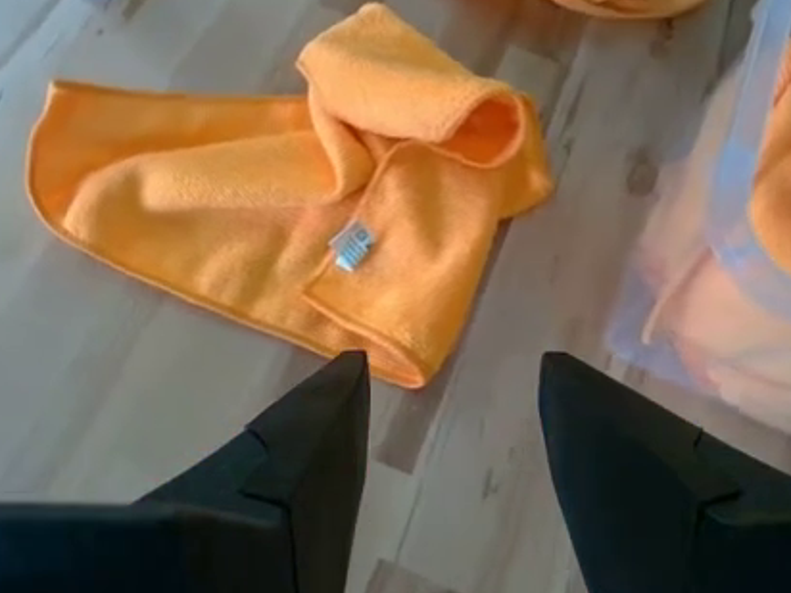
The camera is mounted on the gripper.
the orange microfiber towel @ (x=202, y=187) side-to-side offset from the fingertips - Left by 118 mm.
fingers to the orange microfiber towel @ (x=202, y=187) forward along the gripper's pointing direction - 225 mm.
